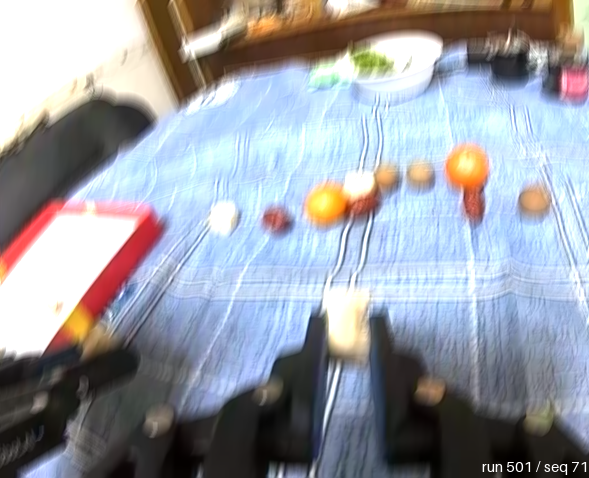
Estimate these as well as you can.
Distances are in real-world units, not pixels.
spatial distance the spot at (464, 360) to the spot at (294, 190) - 21.2 centimetres.
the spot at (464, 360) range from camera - 15.1 centimetres.
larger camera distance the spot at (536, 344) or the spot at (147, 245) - The spot at (147, 245).
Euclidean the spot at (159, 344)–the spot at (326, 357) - 16.9 centimetres.
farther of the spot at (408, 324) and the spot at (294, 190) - The spot at (294, 190).
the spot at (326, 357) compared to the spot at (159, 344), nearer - The spot at (326, 357).
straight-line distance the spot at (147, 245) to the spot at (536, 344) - 32.1 centimetres.
